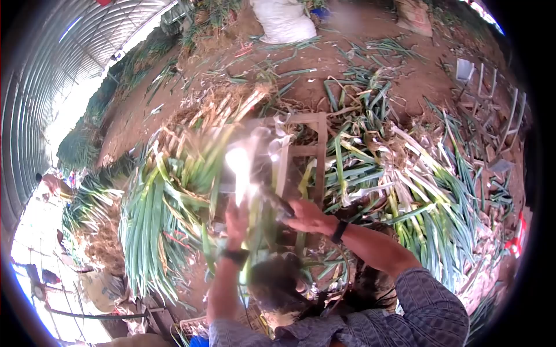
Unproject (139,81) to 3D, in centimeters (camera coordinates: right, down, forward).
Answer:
(-260.6, -175.5, 262.9)

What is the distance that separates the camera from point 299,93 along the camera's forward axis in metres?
1.171

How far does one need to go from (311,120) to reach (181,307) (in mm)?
1437

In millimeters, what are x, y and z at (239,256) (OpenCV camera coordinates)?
(-75, 249, 441)

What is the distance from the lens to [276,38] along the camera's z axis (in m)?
1.418

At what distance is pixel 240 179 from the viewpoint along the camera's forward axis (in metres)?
0.475

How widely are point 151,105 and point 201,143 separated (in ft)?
6.601

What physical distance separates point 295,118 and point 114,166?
208.7 centimetres

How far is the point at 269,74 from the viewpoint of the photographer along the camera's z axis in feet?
4.439

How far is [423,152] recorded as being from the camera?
63.8 cm

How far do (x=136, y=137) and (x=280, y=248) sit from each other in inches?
85.65

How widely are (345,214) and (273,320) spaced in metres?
0.602

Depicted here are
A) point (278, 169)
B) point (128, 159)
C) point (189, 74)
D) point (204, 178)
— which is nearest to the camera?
point (278, 169)

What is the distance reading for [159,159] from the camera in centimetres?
67.0

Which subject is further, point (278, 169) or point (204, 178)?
point (204, 178)

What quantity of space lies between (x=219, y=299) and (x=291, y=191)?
1.429 ft

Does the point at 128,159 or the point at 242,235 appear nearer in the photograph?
the point at 242,235

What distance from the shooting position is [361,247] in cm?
33.1

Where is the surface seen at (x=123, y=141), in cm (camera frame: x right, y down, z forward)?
(-208.7, -37.2, 194.9)

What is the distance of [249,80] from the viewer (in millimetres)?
1428

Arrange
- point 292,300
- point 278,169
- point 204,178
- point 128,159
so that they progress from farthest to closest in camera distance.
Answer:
1. point 128,159
2. point 204,178
3. point 278,169
4. point 292,300

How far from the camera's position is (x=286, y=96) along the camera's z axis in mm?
1206

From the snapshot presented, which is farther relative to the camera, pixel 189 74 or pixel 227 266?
pixel 189 74
